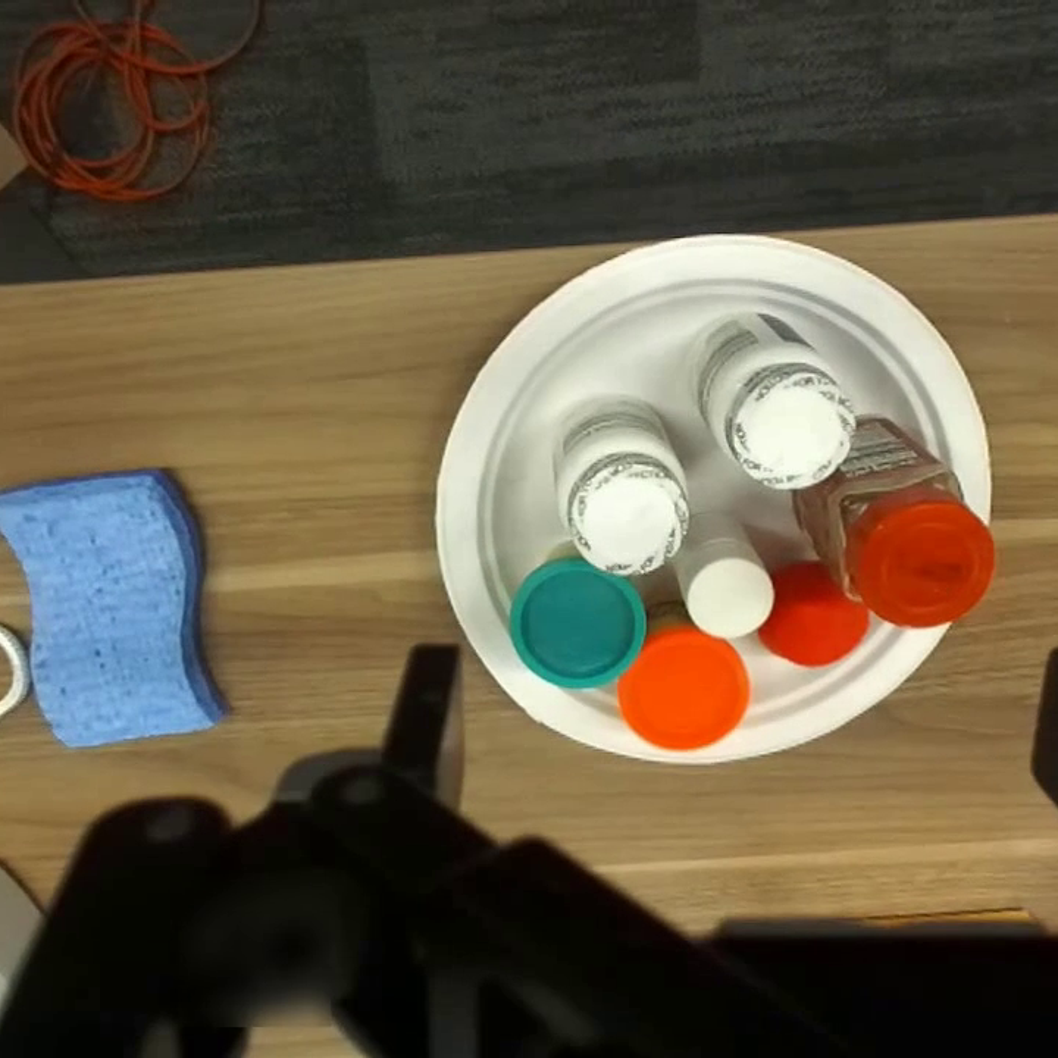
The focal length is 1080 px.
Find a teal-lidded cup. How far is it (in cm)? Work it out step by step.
Location: (576, 625)
Edge pixels: (513, 597), (636, 653)
Apparent span = sqrt((636 - 513)^2 + (653 - 597)^2) = 135 px
Physical span ≈ 5.1 cm
Distance = focal length * physical span / apparent span = 1080 * 5.1 / 135 = 40.8 cm
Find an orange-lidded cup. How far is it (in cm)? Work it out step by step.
Location: (684, 688)
Edge pixels: (650, 743), (722, 639)
Apparent span = sqrt((722 - 650)^2 + (743 - 639)^2) = 126 px
Physical span ≈ 5.0 cm
Distance = focal length * physical span / apparent span = 1080 * 5.0 / 126 = 42.9 cm
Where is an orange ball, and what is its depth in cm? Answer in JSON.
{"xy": [816, 616], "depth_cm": 41.6}
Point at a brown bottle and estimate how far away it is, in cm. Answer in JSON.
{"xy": [919, 563], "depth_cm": 33.7}
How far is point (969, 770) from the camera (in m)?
0.491
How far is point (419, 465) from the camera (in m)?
0.435
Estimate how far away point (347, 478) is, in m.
0.436
